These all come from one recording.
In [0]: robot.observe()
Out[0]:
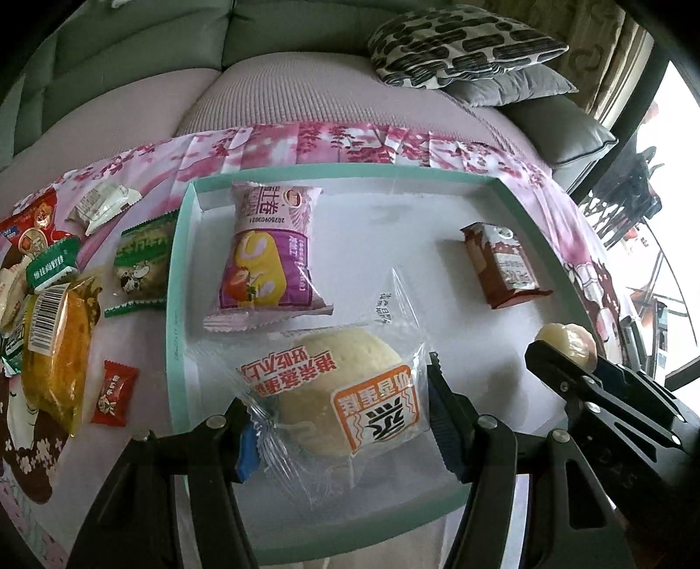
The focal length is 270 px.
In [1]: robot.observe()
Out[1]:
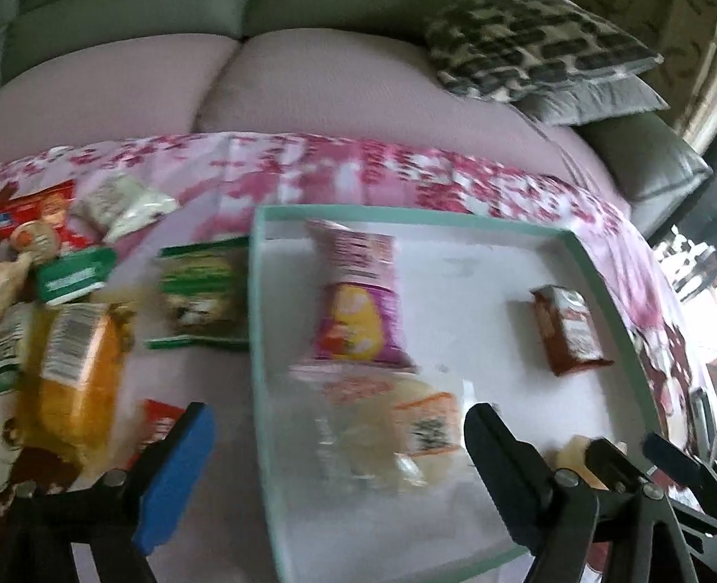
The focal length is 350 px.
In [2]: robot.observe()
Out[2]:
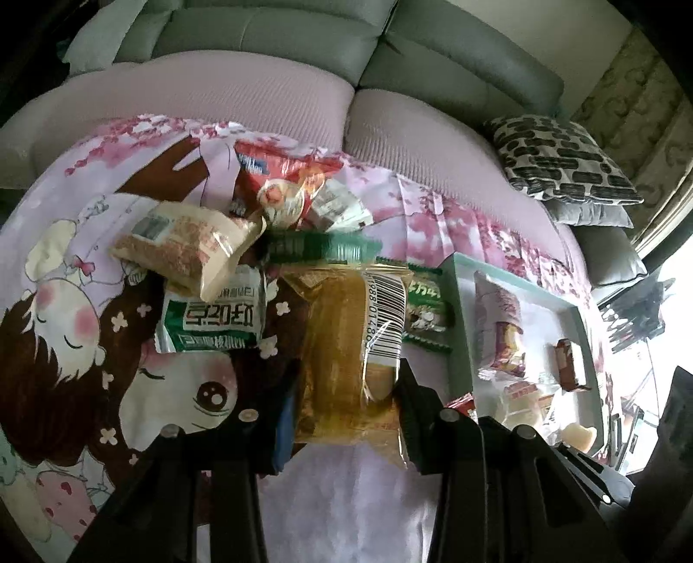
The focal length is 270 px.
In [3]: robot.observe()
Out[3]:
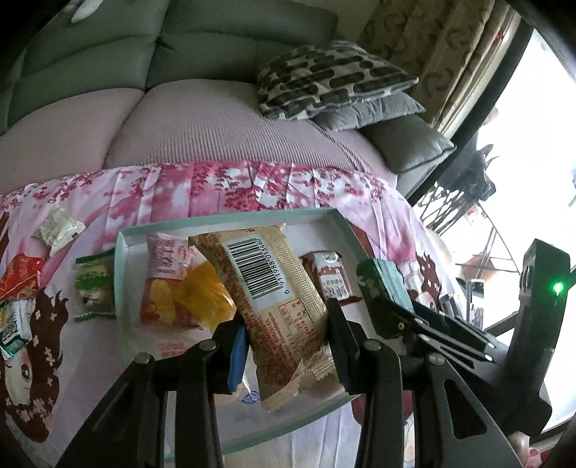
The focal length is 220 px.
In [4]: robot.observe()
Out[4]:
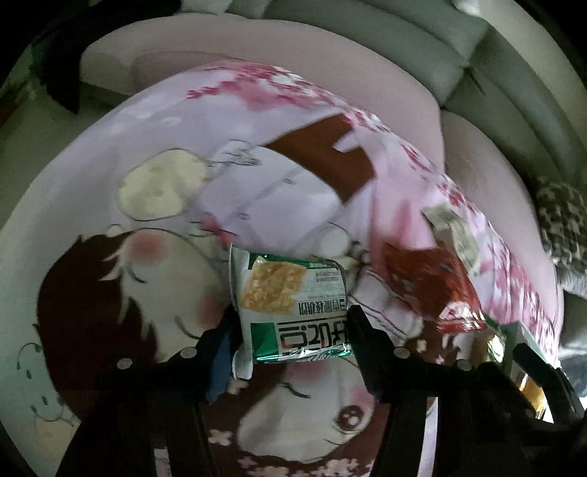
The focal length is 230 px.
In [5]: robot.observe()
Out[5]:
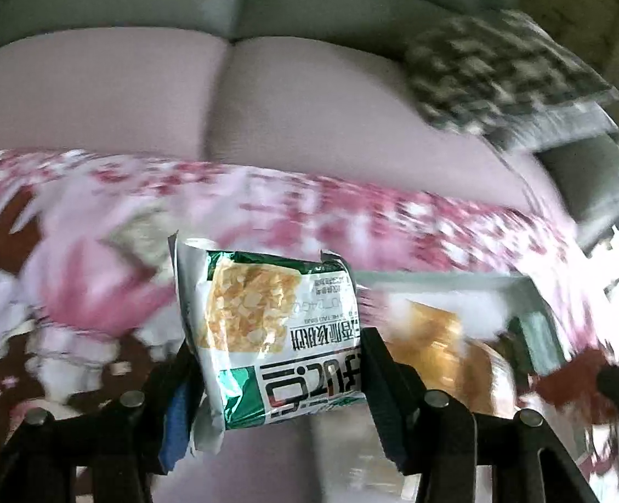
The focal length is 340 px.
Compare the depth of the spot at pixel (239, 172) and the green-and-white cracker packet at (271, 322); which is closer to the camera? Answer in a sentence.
The spot at pixel (239, 172) and the green-and-white cracker packet at (271, 322) differ in depth, and the closer of them is the green-and-white cracker packet at (271, 322).
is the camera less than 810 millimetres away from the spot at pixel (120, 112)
yes
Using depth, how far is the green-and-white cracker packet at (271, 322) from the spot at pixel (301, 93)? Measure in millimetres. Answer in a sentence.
distance from the green-and-white cracker packet at (271, 322) to the spot at pixel (301, 93) is roughly 500 millimetres
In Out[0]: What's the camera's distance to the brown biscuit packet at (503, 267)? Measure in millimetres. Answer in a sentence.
From where the picture was taken, the brown biscuit packet at (503, 267) is about 169 millimetres away.
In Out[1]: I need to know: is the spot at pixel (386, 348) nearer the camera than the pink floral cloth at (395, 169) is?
yes
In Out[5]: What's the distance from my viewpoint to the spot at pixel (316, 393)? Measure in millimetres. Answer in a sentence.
In camera coordinates, the spot at pixel (316, 393) has a depth of 99 millimetres.
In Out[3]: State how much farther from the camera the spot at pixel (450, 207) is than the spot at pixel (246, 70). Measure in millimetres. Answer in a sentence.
Relative to the camera, the spot at pixel (450, 207) is deeper than the spot at pixel (246, 70) by 551 millimetres.
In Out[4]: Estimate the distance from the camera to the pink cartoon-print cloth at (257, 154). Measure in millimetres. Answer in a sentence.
The pink cartoon-print cloth at (257, 154) is at a depth of 156 millimetres.
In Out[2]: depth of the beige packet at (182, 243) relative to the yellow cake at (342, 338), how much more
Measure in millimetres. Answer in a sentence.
Compared with the yellow cake at (342, 338), the beige packet at (182, 243) is farther from the lens by 22 millimetres.
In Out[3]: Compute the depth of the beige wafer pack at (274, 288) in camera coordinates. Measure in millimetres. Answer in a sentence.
The depth at the beige wafer pack at (274, 288) is 103 millimetres.
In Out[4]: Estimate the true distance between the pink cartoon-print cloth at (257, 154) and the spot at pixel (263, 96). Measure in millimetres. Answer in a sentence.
The straight-line distance between the pink cartoon-print cloth at (257, 154) and the spot at pixel (263, 96) is 98 millimetres.
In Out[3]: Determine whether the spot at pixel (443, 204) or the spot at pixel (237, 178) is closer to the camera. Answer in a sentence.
Weighing the spot at pixel (443, 204) against the spot at pixel (237, 178) for camera distance, the nearer is the spot at pixel (237, 178).
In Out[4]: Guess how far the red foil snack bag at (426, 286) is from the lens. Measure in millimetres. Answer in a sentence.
The depth of the red foil snack bag at (426, 286) is 121 millimetres.
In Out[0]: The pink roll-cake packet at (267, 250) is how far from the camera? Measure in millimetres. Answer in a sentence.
Relative to the camera, the pink roll-cake packet at (267, 250) sits at a depth of 128 millimetres.
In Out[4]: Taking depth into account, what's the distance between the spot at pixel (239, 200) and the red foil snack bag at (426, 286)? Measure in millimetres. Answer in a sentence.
From the spot at pixel (239, 200) to the red foil snack bag at (426, 286) it is 129 millimetres.
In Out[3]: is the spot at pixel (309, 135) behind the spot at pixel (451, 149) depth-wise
no
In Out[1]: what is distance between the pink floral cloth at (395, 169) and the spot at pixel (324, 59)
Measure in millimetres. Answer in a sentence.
As the crow flies, the pink floral cloth at (395, 169) to the spot at pixel (324, 59) is 327 millimetres.
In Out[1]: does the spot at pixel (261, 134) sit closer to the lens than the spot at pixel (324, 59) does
yes
